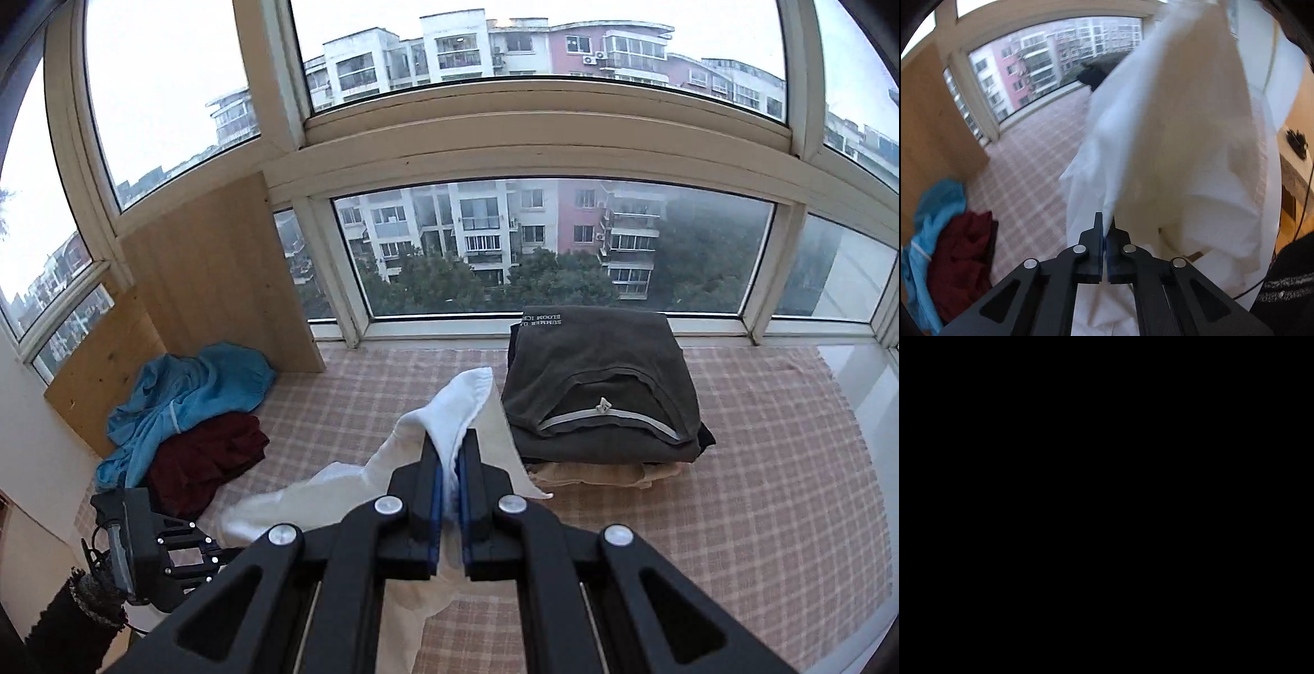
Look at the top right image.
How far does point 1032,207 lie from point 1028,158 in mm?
146

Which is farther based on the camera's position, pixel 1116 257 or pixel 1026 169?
pixel 1026 169

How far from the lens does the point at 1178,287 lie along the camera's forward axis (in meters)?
0.048

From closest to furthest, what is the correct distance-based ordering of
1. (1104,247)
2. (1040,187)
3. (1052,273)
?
(1052,273) → (1104,247) → (1040,187)

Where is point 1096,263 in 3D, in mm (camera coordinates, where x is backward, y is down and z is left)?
(-69, 43, 4)

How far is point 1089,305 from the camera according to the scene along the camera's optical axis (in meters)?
0.173

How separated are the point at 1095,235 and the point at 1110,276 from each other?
0.097 ft

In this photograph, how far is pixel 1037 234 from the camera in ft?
0.814

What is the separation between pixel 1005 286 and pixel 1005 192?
0.325m

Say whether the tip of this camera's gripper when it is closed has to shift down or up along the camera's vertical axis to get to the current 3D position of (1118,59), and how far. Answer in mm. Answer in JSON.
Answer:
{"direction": "up", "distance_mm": 389}

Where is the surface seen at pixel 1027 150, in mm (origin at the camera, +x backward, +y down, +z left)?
(-388, -65, 209)

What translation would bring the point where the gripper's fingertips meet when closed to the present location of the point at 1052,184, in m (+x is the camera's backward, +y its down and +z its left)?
(-0.182, -0.015, 0.108)

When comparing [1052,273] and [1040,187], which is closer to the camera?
[1052,273]

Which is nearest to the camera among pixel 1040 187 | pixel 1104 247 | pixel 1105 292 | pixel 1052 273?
pixel 1052 273

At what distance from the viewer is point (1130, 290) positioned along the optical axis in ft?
0.603

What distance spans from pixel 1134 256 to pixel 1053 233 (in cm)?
21.5

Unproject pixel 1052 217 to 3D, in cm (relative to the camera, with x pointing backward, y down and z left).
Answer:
(-26.7, 7.7, 9.4)

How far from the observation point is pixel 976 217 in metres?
0.228

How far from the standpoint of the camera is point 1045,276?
5.8cm

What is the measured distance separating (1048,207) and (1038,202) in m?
0.026

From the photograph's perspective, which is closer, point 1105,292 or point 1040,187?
point 1105,292

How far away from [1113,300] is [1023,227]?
201 millimetres

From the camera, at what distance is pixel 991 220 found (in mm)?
247

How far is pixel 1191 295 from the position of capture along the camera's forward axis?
0.133 ft

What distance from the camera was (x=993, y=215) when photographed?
272 millimetres

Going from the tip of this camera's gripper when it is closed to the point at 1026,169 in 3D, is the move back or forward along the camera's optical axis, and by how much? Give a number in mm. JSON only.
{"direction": "forward", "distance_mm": 216}

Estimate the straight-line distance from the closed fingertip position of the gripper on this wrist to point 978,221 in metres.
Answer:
0.268
